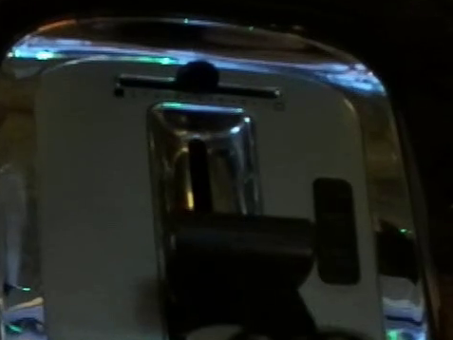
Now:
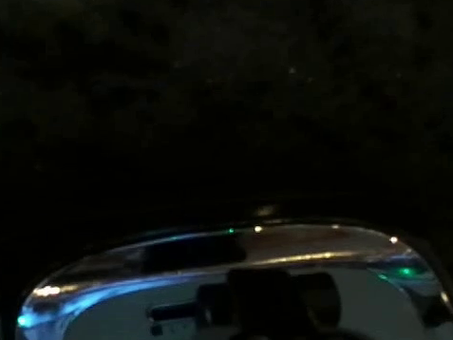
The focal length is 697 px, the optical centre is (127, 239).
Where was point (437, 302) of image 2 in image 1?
[383, 125]
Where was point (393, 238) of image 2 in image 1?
[356, 59]
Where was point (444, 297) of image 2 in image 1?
[389, 117]
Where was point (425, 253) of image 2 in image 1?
[384, 77]
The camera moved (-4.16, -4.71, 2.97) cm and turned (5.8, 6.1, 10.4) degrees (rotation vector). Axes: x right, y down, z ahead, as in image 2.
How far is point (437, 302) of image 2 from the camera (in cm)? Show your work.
In image 1: (383, 125)
Lens distortion: small
Corrected for the turn = (383, 125) rotated by (-5.8, -6.1, -10.4) degrees = (282, 163)
Shift in x = 282 - 437 = -155 px
Pixels from centre = 282 - 127 = 155 px
Depth = (focal length * move right - pixels from centre * move ahead) / shift = (697 * (-4.16) - 155 * 2.97) / (-155) = (-2899.52 - 460.35) / (-155) = -3359.87 / (-155) = 21.7 cm
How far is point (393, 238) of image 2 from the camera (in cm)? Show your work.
In image 1: (356, 59)
Lens distortion: small
Corrected for the turn = (356, 59) rotated by (-5.8, -6.1, -10.4) degrees = (245, 106)
Shift in x = 245 - 393 = -148 px
Pixels from centre = 245 - 127 = 118 px
Depth = (focal length * move right - pixels from centre * move ahead) / shift = (697 * (-4.16) - 118 * 2.97) / (-148) = (-2899.52 - 350.46) / (-148) = -3249.98 / (-148) = 22.0 cm
